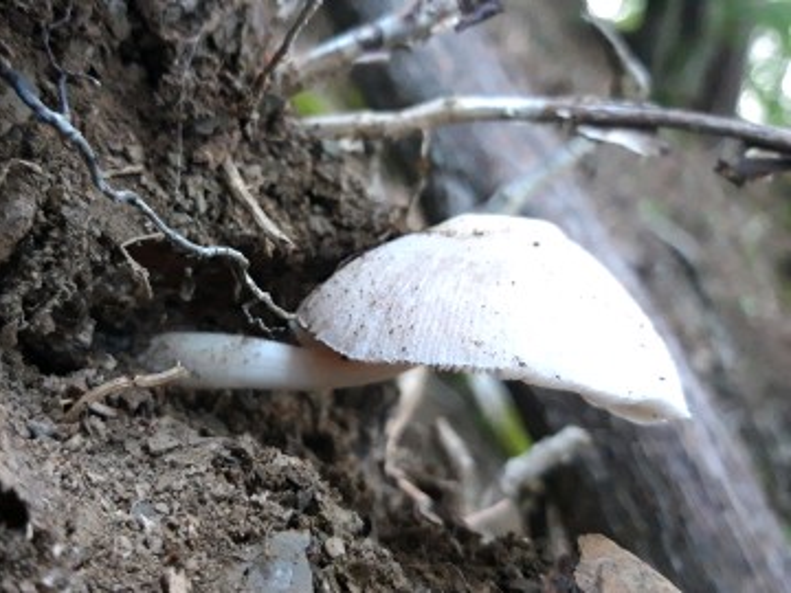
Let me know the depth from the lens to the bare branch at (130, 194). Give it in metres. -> Maybe 0.226 metres.
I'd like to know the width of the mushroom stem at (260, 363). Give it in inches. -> Maybe 0.3 inches.
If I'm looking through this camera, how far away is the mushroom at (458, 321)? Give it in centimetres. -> I'd estimate 23.7 centimetres.
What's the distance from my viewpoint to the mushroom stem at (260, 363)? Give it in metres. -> The depth is 0.262 metres.
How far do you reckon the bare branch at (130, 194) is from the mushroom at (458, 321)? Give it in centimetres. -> Best guess: 5.3 centimetres.
